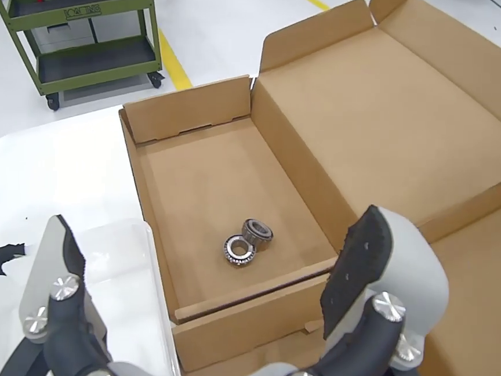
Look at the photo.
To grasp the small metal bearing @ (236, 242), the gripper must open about 3.7 centimetres.
